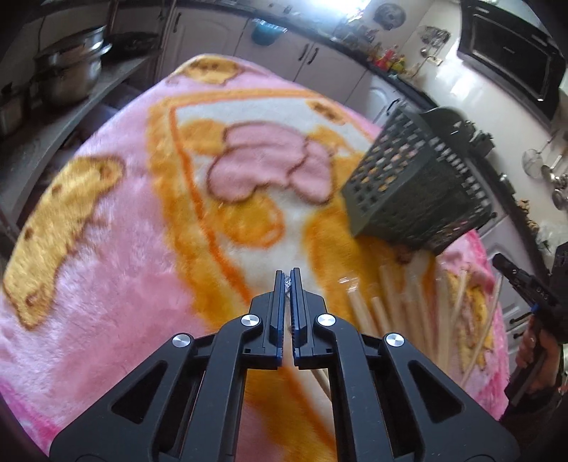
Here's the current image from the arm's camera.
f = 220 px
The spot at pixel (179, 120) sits 21 centimeters from the camera.
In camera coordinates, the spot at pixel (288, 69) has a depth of 108 centimeters.
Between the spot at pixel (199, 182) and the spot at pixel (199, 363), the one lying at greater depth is the spot at pixel (199, 182).
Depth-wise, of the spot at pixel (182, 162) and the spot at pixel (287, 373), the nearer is the spot at pixel (287, 373).
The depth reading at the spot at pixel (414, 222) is 20 centimeters.
